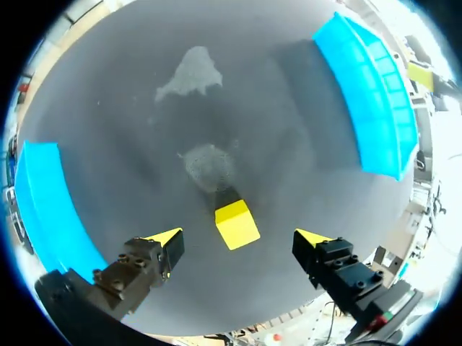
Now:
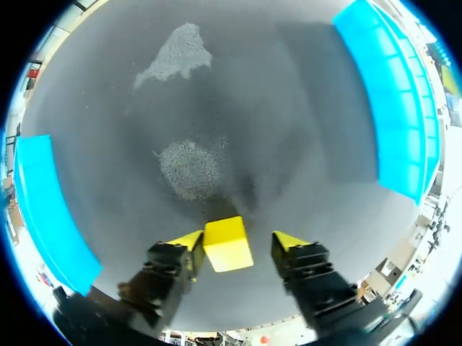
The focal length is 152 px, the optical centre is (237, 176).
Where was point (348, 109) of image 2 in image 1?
[328, 112]
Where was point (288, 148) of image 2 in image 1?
[283, 146]
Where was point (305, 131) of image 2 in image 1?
[295, 132]
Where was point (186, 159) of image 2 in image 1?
[208, 158]
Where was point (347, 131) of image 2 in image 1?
[328, 130]
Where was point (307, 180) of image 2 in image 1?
[300, 170]
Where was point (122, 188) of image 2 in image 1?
[146, 188]
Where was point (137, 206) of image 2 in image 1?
[161, 203]
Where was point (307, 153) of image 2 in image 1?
[298, 149]
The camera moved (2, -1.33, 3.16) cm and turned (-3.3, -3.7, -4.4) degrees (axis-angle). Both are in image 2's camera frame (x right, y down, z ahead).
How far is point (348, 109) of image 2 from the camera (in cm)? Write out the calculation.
In image 1: (328, 112)
Lens distortion: too large to triangulate
Estimated depth ≈ 11.0 cm
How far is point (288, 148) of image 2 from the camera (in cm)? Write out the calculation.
In image 1: (283, 146)
Lens distortion: small
Corrected for the turn = (283, 146) rotated by (3.3, 3.7, 4.4) degrees = (297, 140)
Parallax in x = 297 - 288 = 9 px, too small to triangulate
Estimated depth ≈ 11.3 cm
